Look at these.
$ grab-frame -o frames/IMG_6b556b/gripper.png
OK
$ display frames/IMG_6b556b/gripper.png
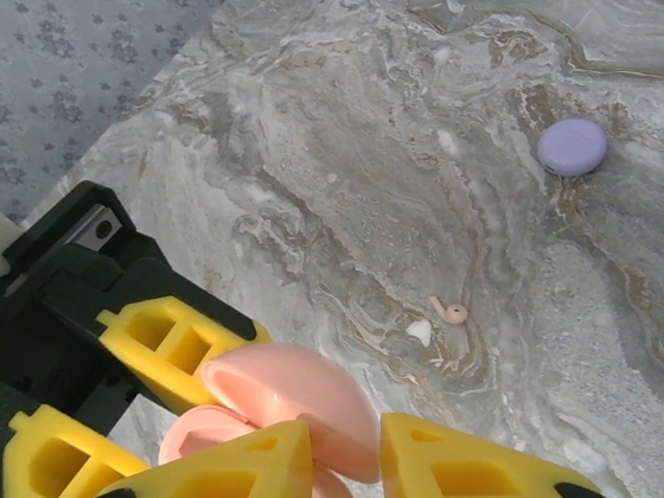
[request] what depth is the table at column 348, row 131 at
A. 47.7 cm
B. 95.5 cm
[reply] A. 47.7 cm
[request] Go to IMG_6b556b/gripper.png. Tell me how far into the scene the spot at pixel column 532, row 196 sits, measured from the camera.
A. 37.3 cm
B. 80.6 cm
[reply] A. 37.3 cm
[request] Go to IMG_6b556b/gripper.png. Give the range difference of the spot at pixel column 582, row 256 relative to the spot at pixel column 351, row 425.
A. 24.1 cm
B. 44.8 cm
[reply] A. 24.1 cm
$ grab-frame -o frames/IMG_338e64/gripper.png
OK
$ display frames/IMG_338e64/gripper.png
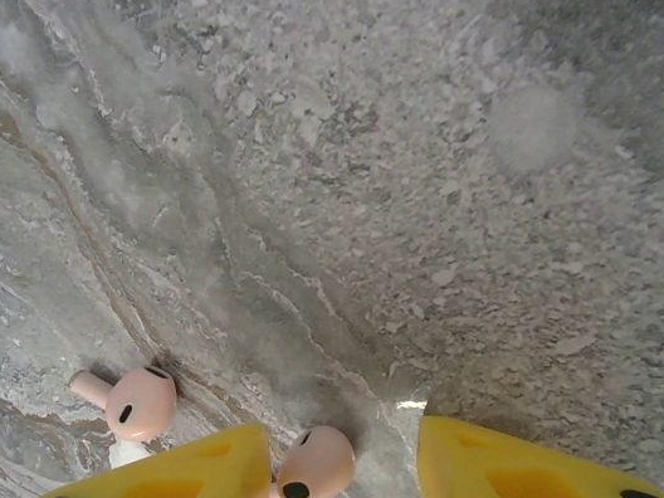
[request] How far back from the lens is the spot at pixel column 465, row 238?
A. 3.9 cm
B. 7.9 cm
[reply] B. 7.9 cm
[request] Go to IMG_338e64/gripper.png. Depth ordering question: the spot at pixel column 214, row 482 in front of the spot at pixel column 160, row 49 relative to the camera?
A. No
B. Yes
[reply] B. Yes
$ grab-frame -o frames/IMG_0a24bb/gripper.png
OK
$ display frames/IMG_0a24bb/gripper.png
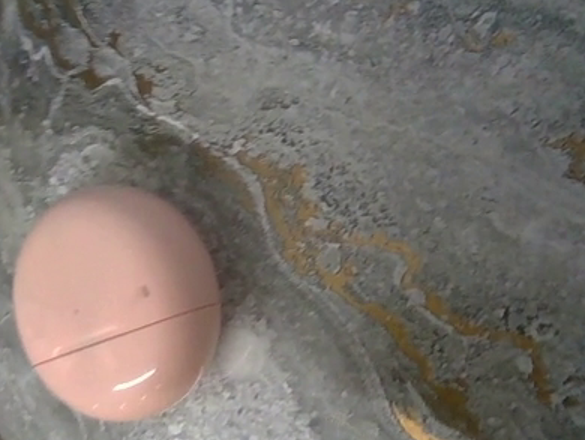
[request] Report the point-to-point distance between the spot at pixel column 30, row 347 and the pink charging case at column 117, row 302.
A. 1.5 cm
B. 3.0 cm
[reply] B. 3.0 cm
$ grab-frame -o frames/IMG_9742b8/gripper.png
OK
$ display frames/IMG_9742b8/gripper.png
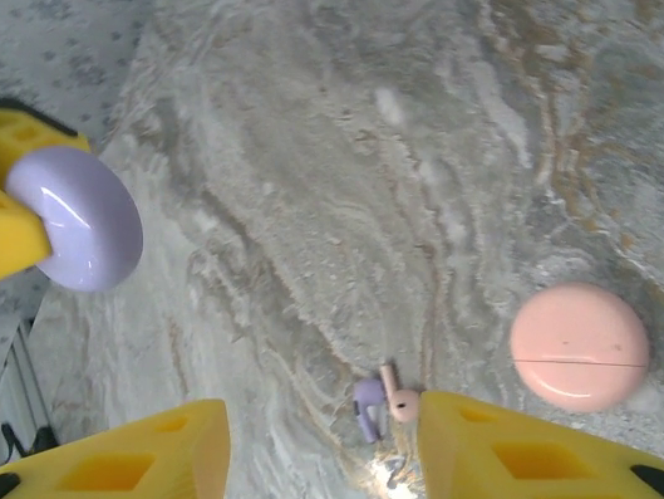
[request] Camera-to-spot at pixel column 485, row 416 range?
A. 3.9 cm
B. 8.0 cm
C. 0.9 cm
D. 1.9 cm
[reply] B. 8.0 cm
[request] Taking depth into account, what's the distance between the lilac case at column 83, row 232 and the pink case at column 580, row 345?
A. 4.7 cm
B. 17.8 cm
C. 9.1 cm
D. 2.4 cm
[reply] B. 17.8 cm
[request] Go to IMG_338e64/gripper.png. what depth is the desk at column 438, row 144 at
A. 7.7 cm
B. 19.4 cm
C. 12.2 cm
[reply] A. 7.7 cm
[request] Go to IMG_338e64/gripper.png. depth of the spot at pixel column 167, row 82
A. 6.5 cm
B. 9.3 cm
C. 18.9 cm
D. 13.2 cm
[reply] B. 9.3 cm
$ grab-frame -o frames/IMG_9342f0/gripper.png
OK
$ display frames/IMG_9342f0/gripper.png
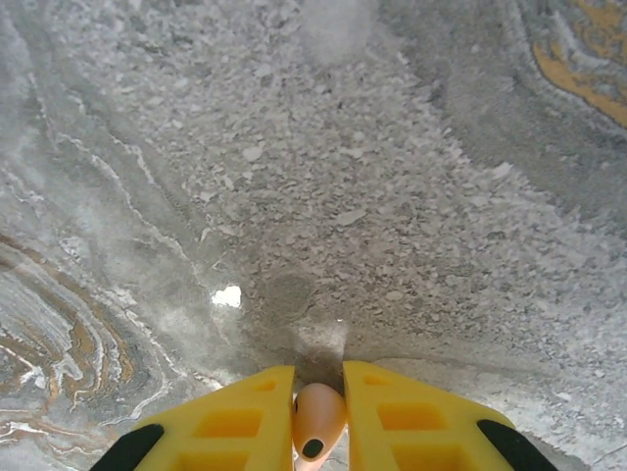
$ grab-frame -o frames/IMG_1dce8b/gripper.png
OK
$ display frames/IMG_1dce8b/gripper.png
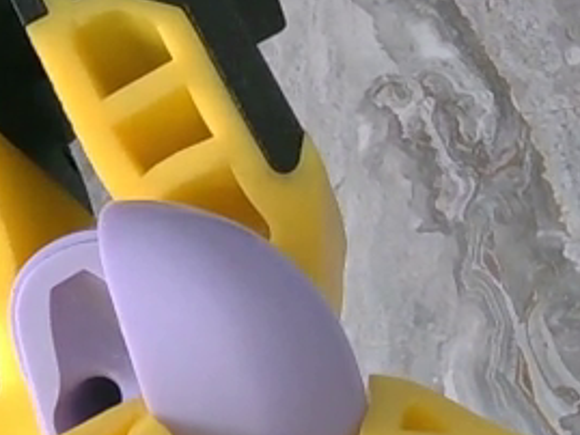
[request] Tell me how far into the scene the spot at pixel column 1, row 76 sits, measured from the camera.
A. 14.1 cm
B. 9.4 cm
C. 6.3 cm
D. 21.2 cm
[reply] A. 14.1 cm
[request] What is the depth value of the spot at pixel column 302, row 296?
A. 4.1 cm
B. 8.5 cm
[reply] B. 8.5 cm
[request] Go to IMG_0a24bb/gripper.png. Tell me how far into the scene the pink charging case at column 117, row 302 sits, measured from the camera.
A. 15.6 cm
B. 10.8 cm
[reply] B. 10.8 cm
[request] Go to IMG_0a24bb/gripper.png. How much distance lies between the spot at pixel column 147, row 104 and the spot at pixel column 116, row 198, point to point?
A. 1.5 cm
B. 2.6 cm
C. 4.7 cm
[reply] B. 2.6 cm
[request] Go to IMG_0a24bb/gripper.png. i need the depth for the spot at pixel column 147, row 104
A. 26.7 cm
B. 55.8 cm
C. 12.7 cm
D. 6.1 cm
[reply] C. 12.7 cm
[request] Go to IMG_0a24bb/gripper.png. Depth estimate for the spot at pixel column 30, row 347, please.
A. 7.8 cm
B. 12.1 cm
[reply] B. 12.1 cm
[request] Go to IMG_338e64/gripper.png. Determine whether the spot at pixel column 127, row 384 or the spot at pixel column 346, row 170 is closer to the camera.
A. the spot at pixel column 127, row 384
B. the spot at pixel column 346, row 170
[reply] B. the spot at pixel column 346, row 170
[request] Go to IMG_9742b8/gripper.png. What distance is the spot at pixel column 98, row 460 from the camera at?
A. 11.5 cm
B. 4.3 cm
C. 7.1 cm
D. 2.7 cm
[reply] C. 7.1 cm
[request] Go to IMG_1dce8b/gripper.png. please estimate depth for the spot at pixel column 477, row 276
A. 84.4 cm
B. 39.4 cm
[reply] B. 39.4 cm
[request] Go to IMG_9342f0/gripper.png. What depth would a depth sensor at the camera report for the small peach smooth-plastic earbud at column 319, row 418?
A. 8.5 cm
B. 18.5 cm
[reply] A. 8.5 cm
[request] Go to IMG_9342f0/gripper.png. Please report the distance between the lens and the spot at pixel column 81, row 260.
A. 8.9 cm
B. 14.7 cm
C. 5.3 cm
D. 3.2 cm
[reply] A. 8.9 cm
